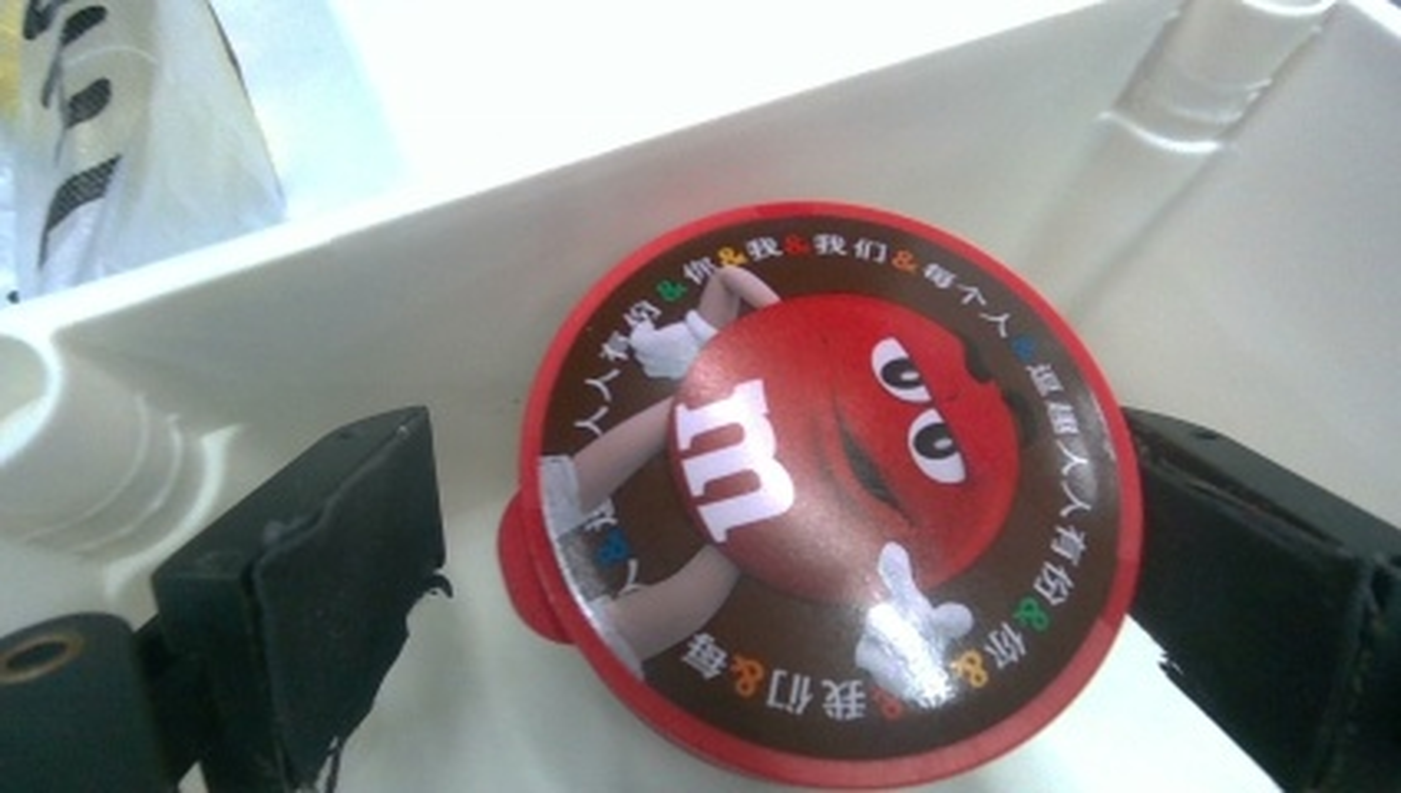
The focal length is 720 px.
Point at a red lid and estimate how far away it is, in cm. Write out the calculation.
Location: (821, 523)
Opposite edges: (551, 357), (1112, 638)
Span in pixels = √((1112 − 551)² + (638 − 357)²) = 627 px
Actual span ≈ 6.2 cm
Distance from the camera = focal length × actual span / span in pixels = 720 × 6.2 / 627 = 7.1 cm
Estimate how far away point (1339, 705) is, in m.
0.061
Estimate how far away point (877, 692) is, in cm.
6.3
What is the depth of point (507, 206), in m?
0.083
